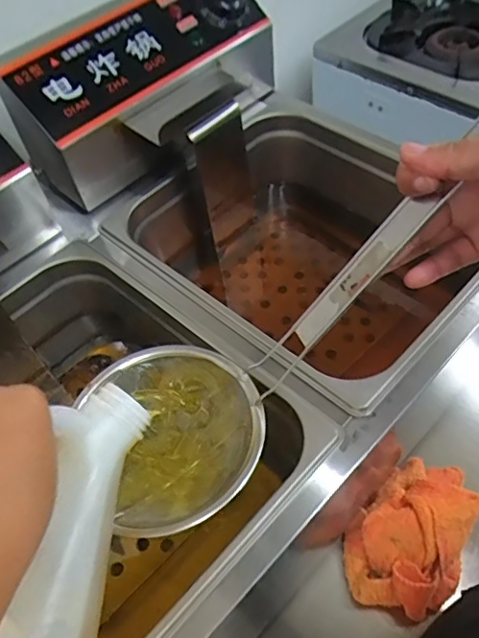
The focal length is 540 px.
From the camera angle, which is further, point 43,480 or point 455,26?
point 455,26

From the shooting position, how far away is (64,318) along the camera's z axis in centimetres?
54.2

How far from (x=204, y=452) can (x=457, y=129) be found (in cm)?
58.5

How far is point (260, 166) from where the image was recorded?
0.671 meters

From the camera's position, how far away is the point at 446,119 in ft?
2.380

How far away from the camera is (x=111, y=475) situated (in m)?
0.296

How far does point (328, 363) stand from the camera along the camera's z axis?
0.556 m

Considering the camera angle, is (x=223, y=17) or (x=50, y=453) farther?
(x=223, y=17)

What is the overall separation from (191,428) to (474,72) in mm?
621

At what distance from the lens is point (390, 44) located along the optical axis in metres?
0.792

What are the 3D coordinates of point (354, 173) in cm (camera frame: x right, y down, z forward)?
(12.7, -15.9, 60.4)

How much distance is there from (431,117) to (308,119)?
9.04 inches

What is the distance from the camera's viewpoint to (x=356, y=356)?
0.548 m

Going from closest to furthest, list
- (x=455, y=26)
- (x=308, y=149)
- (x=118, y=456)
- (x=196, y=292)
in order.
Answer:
(x=118, y=456), (x=196, y=292), (x=308, y=149), (x=455, y=26)

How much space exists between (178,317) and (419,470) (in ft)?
0.855

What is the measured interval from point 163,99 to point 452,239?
0.331 meters

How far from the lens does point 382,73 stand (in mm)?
753

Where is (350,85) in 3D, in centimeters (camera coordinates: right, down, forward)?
(16.0, -33.2, 79.9)

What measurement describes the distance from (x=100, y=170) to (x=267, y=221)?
244mm

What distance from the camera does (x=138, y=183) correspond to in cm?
56.5

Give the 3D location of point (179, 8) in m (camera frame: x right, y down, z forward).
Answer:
(-0.056, -0.298, 0.555)

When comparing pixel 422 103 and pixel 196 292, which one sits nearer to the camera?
pixel 196 292

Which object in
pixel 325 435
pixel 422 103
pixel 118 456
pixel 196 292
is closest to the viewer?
pixel 118 456
